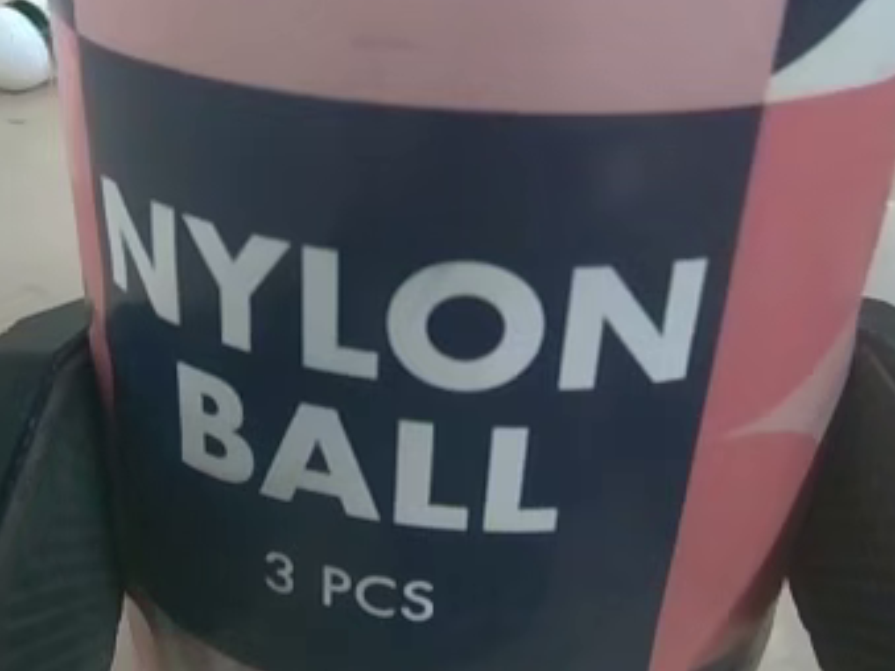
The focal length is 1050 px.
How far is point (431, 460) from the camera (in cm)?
6.1
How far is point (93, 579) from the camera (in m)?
0.08
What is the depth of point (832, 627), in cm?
7.7
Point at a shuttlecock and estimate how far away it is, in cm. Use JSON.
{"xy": [11, 54], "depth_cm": 30.1}
